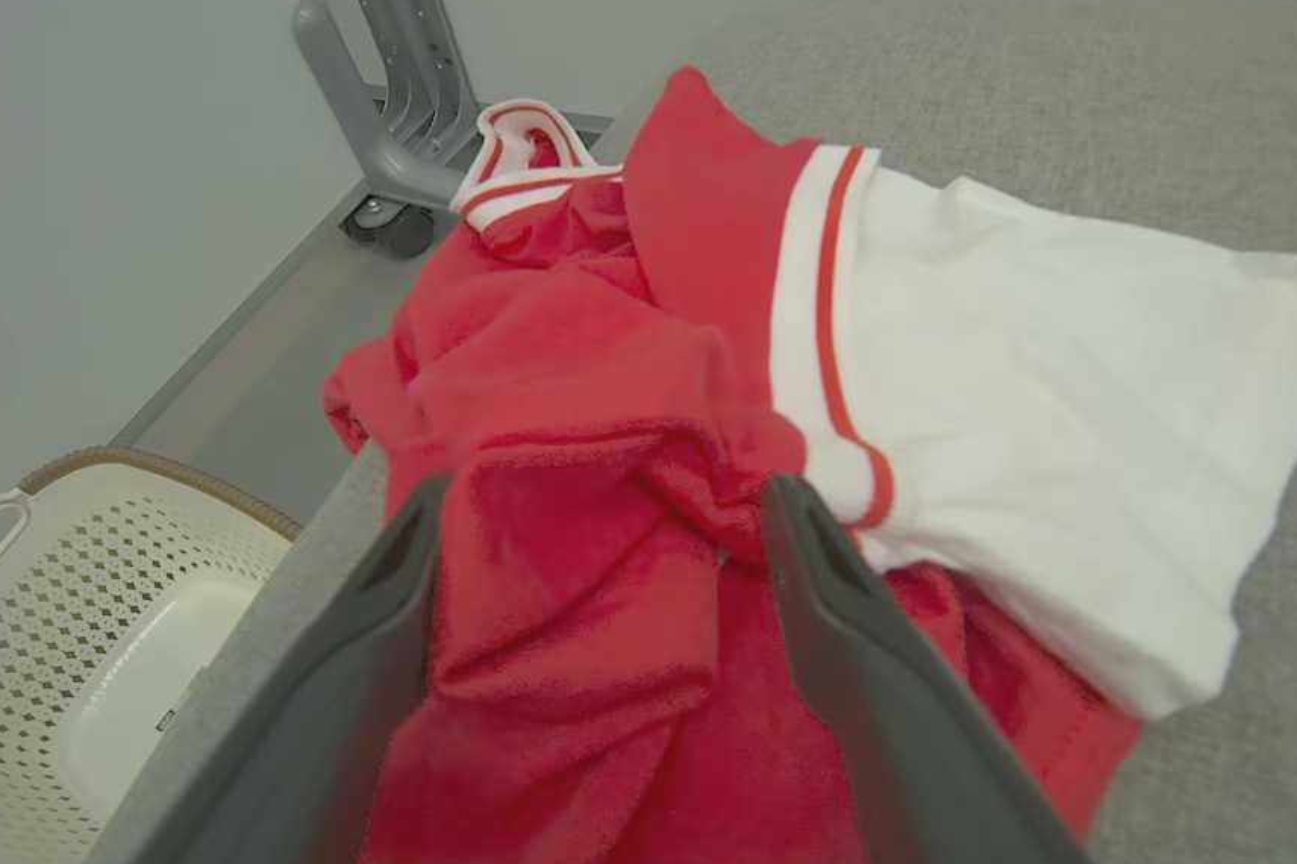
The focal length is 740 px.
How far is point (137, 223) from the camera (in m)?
0.569
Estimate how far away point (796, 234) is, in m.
0.170
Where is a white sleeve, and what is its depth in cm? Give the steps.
Position in the image: (1093, 361)
Opposite edges: (848, 404), (1281, 496)
Apparent span = sqrt((1281 - 848)^2 + (496 - 404)^2) = 443 px
Real span ≈ 8.3 cm
Depth = focal length * real span / apparent span = 740 * 8.3 / 443 = 13.9 cm
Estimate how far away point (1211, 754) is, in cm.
11.5
